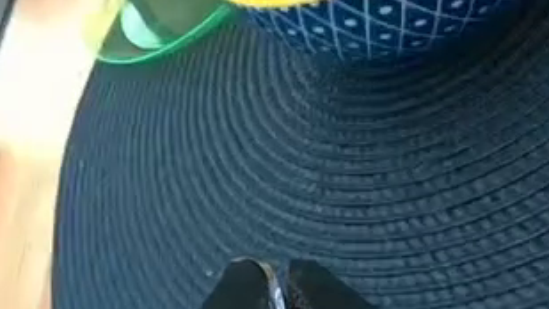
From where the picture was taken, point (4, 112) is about 37.9 cm away.
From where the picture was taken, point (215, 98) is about 24.3 cm away.
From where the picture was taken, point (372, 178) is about 17.9 cm away.
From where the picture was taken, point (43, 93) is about 35.7 cm away.
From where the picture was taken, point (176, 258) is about 20.8 cm away.
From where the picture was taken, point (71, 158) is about 29.1 cm away.
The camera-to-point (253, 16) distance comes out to 16.5 cm.
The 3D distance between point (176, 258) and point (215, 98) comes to 7.2 cm.
